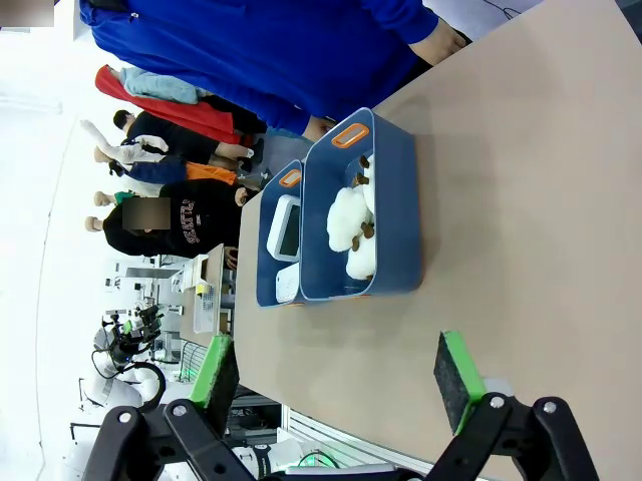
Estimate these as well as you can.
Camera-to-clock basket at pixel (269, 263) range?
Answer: 79.3 cm
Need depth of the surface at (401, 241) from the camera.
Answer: 47.4 cm
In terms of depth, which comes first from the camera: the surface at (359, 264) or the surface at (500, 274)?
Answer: the surface at (500, 274)
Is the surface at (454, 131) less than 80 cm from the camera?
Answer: yes
